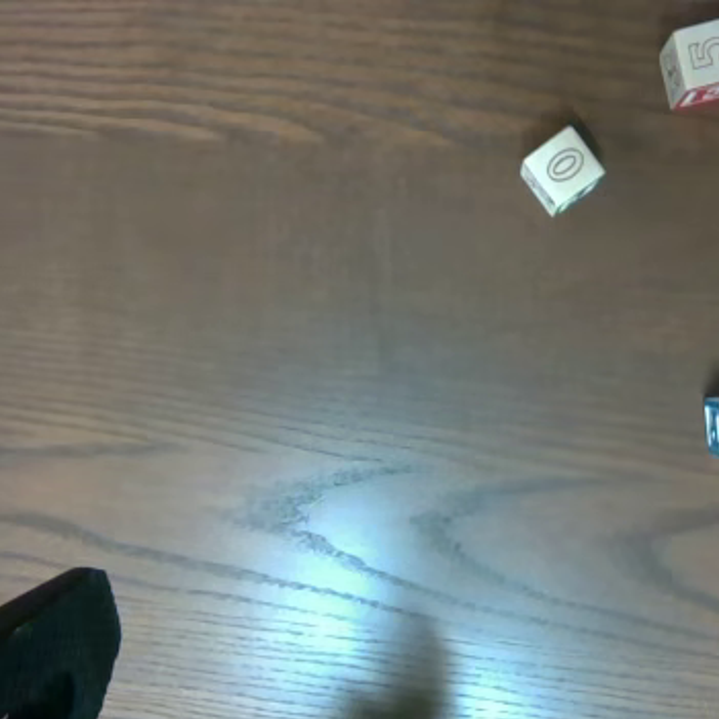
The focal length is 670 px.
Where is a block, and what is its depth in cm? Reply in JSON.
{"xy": [562, 173], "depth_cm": 33.6}
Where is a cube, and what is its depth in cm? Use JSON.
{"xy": [703, 52], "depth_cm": 32.6}
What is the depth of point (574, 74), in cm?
36.3
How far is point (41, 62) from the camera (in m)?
0.397
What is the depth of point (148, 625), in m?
0.401
